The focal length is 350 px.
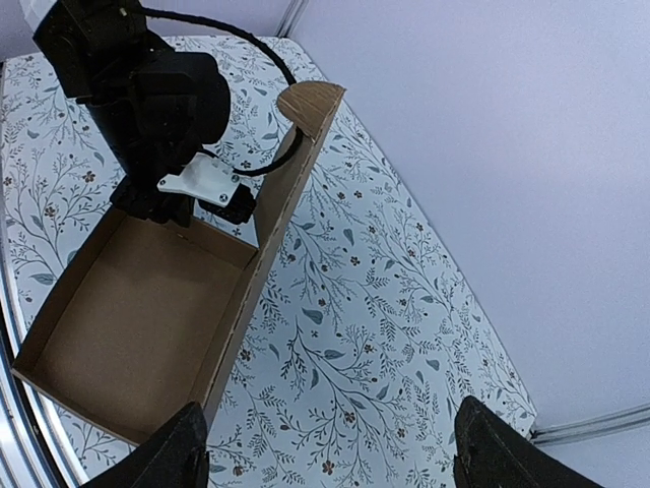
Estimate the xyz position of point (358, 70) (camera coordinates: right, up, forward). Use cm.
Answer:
(7.2, 39.0, 72.2)

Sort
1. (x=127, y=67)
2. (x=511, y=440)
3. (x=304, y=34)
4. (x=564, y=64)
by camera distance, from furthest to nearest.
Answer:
(x=304, y=34)
(x=564, y=64)
(x=127, y=67)
(x=511, y=440)

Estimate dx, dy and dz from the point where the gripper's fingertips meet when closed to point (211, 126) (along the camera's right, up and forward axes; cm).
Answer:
(-8.9, 14.1, 15.3)

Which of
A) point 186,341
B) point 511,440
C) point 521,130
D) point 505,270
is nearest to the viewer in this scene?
point 511,440

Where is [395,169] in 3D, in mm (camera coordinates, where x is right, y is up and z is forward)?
(149, 158, 731)

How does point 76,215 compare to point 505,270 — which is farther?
point 505,270

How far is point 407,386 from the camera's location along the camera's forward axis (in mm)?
488

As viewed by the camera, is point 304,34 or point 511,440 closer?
point 511,440

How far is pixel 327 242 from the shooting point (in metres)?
0.548

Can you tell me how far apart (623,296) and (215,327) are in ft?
2.069

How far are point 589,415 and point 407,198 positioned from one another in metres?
0.610

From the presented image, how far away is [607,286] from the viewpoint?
45.2 cm

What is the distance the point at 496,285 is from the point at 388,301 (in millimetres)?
245

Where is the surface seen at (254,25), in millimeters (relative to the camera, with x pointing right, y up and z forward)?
(-188, 563, 771)

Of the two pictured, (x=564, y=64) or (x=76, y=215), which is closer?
(x=76, y=215)

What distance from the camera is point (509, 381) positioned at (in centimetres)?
59.8

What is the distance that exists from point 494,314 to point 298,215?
441 mm

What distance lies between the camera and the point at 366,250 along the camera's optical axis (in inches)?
22.79

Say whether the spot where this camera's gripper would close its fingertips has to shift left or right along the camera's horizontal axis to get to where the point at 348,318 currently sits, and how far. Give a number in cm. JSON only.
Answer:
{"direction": "right", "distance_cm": 3.2}

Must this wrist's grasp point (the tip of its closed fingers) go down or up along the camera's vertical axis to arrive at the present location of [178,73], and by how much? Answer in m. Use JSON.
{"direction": "up", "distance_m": 0.167}

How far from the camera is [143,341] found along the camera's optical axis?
1.099 feet

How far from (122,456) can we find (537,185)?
2.321ft

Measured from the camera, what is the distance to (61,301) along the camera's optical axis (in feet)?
0.971

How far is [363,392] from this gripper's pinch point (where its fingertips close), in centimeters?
39.4

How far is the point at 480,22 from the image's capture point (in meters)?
0.490

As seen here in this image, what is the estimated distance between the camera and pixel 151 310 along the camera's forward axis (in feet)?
1.167

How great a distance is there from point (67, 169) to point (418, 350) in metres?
0.605
